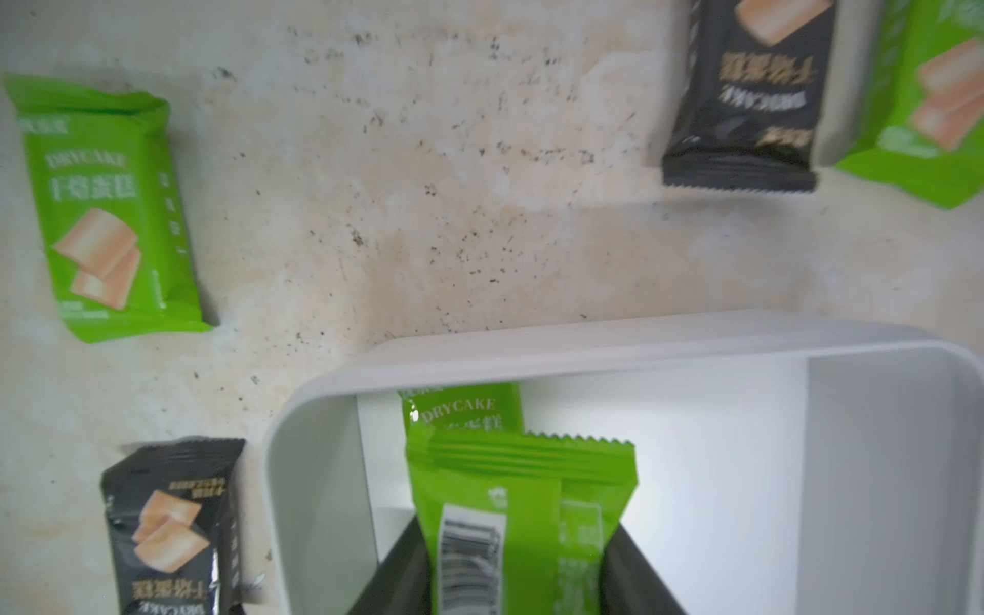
the black packet seen at (760, 43) left/right of gripper: Right.
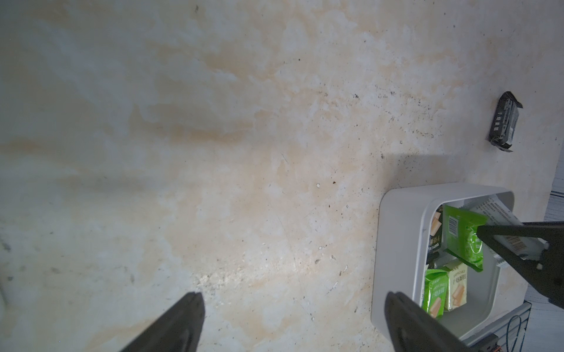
the green packet seen at (461, 220) left/right of gripper: Right.
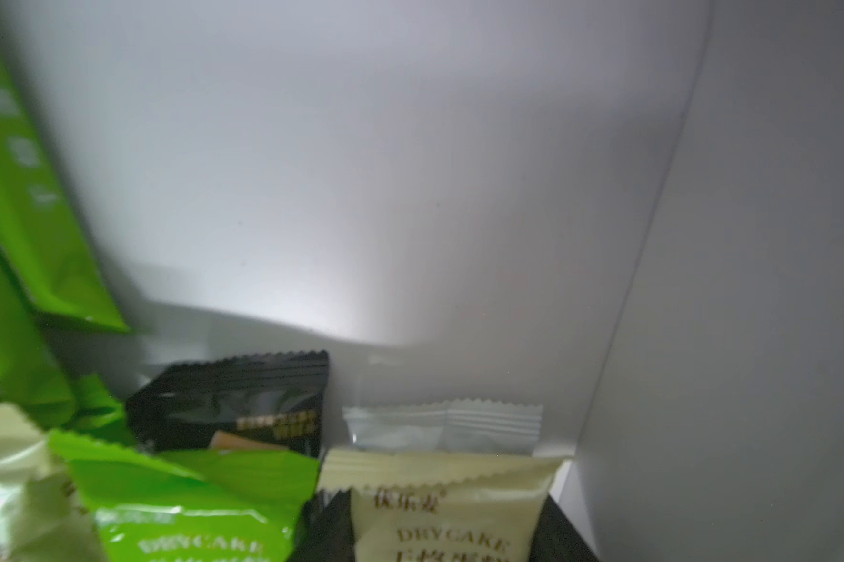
the green packet seen at (191, 510) left/right of gripper: Left.
